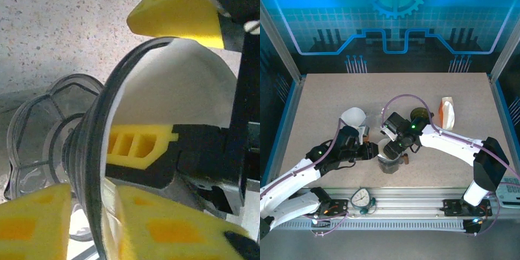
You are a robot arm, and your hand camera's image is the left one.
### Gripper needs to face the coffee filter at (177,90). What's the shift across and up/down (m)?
0.041 to the right; 0.010 up

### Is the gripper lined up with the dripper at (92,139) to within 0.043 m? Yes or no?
yes

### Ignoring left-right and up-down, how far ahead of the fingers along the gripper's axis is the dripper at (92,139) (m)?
0.008

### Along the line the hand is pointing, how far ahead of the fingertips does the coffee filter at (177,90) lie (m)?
0.060

